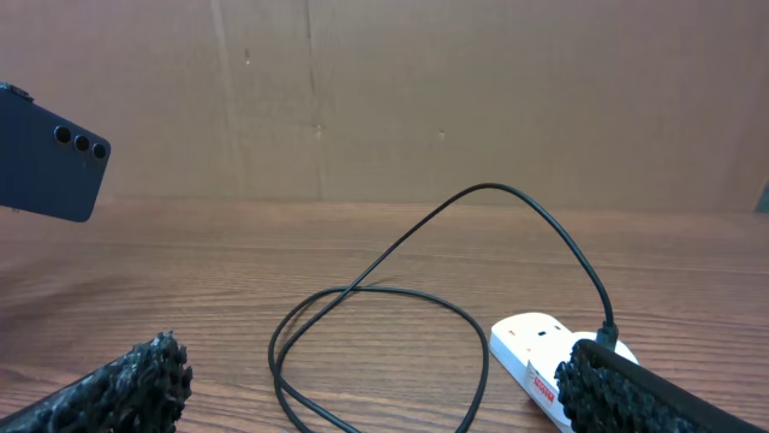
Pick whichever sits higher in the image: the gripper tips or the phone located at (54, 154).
the phone located at (54, 154)
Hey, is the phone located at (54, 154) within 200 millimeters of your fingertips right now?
nope
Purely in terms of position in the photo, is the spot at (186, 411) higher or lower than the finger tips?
lower
